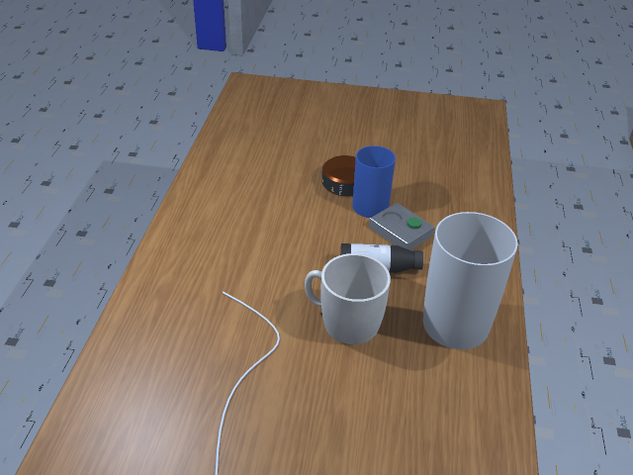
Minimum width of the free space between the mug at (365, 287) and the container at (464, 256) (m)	0.053
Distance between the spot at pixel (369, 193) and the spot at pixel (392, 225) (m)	0.065
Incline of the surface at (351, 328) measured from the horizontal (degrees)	85
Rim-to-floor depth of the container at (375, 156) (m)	0.097
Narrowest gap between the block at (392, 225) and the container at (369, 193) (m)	0.006
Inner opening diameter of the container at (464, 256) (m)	0.101
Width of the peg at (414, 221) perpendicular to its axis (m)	0.024
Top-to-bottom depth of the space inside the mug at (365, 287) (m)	0.090
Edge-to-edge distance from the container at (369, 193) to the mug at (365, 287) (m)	0.199
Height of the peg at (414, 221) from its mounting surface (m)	0.007
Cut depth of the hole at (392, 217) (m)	0.006
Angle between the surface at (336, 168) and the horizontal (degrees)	0
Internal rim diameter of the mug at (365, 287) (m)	0.086
